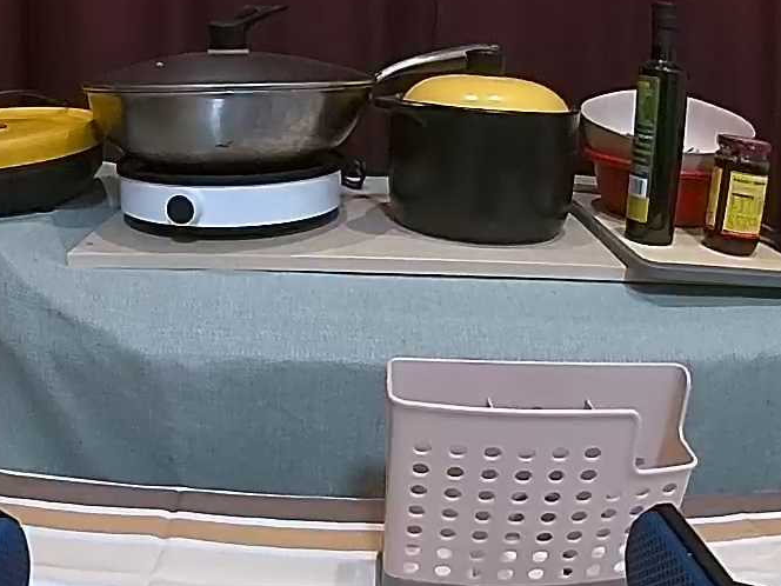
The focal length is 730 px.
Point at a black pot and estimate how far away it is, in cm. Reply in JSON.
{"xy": [475, 177], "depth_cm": 74.1}
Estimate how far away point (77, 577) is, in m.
0.44
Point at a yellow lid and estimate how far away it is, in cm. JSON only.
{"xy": [475, 92], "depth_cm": 72.5}
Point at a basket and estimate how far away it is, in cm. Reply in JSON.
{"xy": [520, 468], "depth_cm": 38.0}
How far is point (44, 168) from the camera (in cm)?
73.5
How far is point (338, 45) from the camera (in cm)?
108.2
